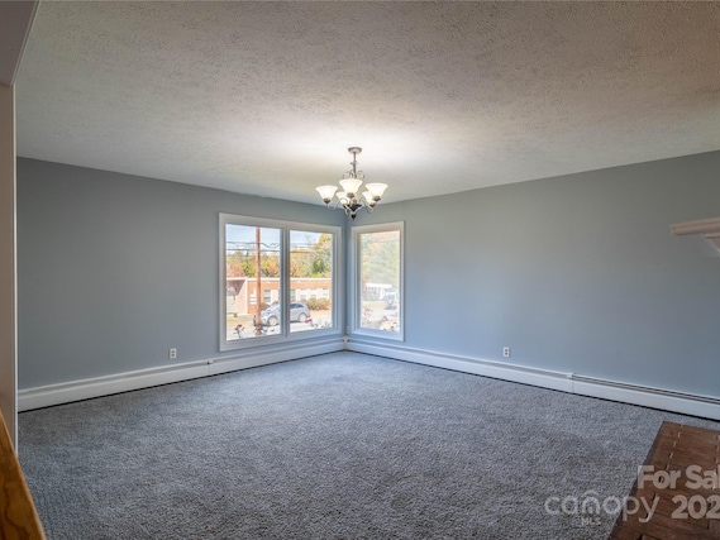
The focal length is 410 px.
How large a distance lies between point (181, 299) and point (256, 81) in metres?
3.48

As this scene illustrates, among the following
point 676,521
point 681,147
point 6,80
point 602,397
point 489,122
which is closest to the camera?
point 6,80

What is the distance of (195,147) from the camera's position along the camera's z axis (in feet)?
12.1

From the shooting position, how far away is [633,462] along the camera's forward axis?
2.89 meters

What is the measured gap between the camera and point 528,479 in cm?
267

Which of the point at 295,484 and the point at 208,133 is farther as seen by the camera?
the point at 208,133

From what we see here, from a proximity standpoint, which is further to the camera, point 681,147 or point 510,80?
point 681,147

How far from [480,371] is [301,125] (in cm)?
387

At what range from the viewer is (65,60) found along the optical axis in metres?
2.21

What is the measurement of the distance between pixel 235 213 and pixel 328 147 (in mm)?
2489

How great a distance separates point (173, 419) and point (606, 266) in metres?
4.65

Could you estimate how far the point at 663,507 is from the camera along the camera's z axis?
2.15 meters

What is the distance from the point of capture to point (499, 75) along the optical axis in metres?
2.35

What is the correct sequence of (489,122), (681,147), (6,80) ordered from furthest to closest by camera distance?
(681,147), (489,122), (6,80)

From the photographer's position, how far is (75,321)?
4.34 meters

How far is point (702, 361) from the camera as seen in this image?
151 inches

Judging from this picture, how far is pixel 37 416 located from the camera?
12.5 feet

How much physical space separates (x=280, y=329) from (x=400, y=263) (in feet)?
6.89

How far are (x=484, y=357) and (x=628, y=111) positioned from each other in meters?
3.38

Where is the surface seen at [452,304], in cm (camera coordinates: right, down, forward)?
(129, 48, 569)

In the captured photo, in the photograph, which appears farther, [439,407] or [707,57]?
[439,407]

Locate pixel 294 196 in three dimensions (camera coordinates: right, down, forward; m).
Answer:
(-0.96, -1.07, 5.94)

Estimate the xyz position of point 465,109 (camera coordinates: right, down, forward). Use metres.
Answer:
(0.73, -1.11, 2.81)
